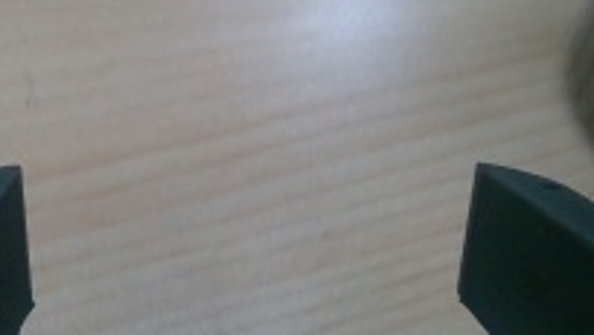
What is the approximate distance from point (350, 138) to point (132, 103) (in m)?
0.070

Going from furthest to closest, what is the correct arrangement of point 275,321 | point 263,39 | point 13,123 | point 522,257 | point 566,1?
point 566,1 > point 263,39 > point 13,123 > point 275,321 > point 522,257

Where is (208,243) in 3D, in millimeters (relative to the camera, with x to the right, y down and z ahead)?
(-24, 21, 171)

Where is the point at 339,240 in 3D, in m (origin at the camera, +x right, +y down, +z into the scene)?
(0.011, 0.020, 0.178)

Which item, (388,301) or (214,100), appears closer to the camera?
(388,301)

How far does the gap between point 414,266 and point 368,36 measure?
0.096m

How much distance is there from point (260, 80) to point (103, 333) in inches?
4.04

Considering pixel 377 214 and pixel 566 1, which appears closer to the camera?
pixel 377 214

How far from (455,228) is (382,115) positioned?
0.045 metres

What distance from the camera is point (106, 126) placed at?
0.628ft

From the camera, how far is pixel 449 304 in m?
0.171

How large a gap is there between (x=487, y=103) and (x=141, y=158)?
11.6 cm

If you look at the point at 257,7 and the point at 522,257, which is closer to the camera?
the point at 522,257

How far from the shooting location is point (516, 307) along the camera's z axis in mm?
93

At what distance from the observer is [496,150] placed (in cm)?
20.9

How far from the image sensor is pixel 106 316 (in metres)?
0.152

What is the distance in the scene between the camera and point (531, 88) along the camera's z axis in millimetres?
230

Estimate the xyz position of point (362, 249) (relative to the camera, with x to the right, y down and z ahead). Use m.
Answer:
(0.017, 0.022, 0.178)

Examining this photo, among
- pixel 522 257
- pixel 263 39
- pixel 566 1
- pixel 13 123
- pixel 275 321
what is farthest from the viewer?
pixel 566 1

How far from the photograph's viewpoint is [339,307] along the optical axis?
0.542 ft

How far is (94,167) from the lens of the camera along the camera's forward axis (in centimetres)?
18.0

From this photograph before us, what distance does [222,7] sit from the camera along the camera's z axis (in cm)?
23.9

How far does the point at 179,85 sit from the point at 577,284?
150mm
